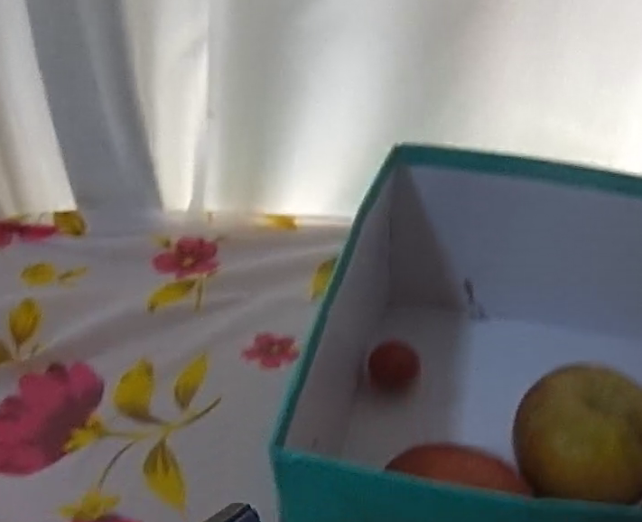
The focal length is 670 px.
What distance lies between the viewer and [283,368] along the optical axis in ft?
1.211

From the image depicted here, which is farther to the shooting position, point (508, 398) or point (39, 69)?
point (39, 69)

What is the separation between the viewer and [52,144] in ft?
1.517

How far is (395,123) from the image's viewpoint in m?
0.433

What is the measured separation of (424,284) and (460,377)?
6.3cm

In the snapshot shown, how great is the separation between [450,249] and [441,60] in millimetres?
122

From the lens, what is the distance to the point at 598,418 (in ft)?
0.841

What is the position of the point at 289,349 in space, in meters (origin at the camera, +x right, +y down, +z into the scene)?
(-0.018, 0.050, 0.382)

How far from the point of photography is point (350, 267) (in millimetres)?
283

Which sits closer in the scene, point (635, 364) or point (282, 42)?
point (635, 364)

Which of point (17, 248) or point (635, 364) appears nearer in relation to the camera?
point (635, 364)

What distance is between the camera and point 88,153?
449 millimetres

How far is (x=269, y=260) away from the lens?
445 mm

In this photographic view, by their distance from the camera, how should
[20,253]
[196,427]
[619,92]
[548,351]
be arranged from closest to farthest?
[196,427], [548,351], [619,92], [20,253]

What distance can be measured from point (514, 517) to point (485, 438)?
149mm

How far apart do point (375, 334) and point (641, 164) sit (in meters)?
0.226

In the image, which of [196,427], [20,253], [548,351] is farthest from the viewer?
[20,253]

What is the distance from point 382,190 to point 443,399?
0.373ft

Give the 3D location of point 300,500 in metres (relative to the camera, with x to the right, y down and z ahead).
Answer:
(-0.008, 0.073, 0.201)

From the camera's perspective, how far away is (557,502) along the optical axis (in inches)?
6.70

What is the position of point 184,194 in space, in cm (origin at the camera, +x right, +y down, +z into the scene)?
(-9.8, -4.8, 47.4)

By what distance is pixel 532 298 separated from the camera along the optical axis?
378mm

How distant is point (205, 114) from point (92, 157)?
0.090 meters
